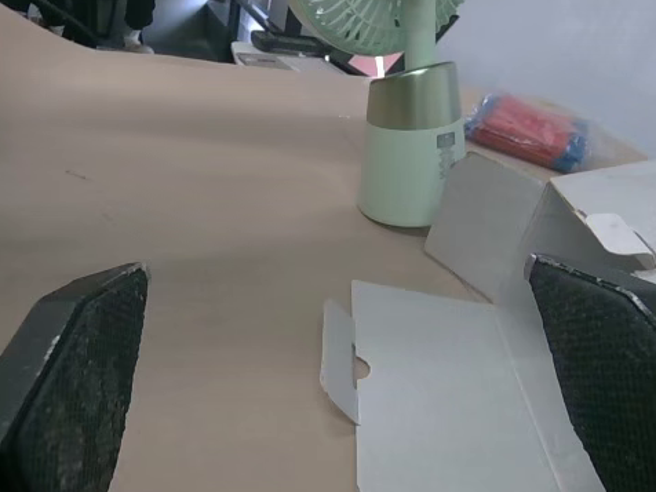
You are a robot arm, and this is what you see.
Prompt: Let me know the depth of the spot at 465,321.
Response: Close to 0.312 m.

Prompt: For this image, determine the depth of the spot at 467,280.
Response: Roughly 0.346 m.

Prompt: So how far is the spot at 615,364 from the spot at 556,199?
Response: Around 0.220 m.

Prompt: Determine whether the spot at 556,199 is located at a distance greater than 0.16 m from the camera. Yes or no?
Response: Yes

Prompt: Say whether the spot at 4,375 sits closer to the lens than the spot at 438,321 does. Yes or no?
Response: Yes

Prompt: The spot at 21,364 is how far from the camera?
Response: I'd estimate 0.063 m.

